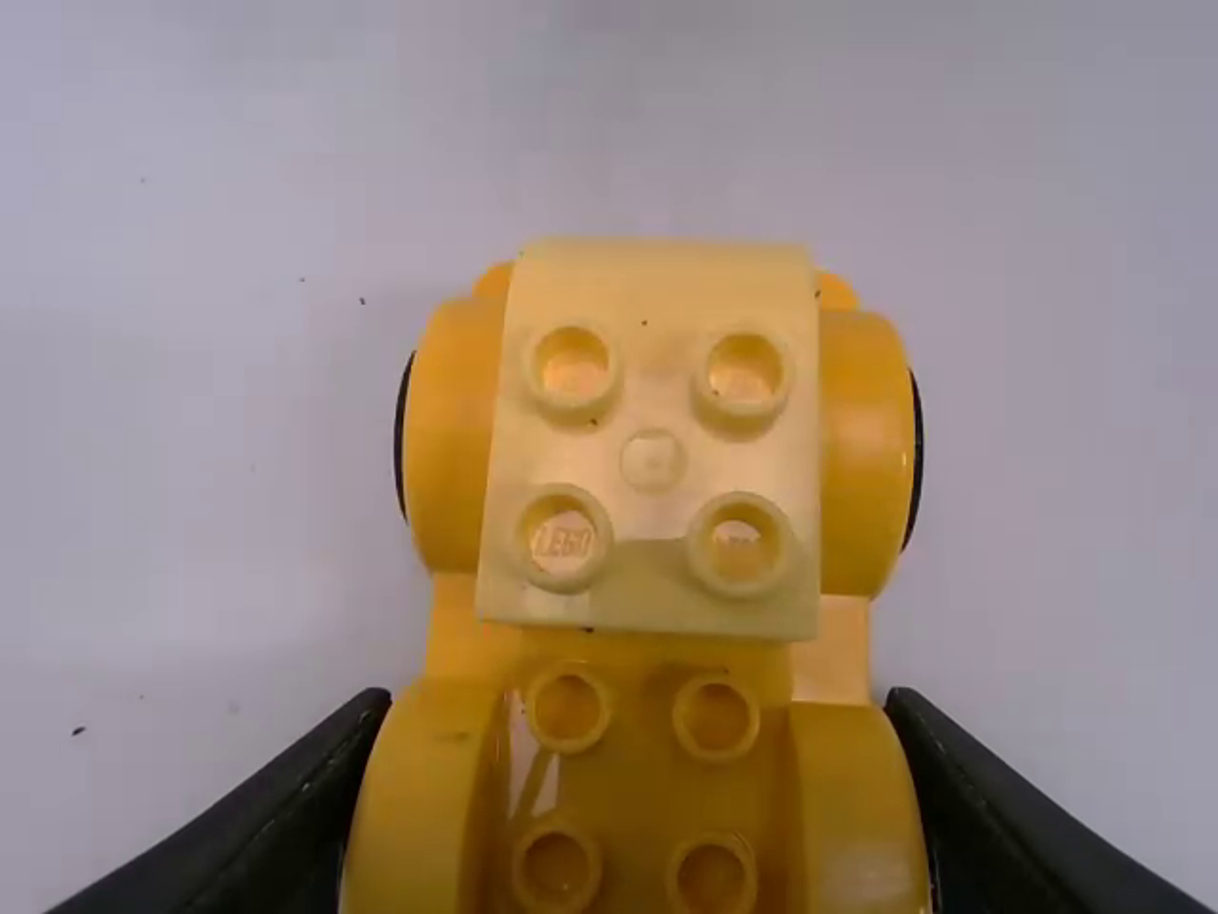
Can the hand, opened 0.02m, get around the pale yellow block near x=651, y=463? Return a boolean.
false
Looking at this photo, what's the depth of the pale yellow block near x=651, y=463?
roughly 7.0cm
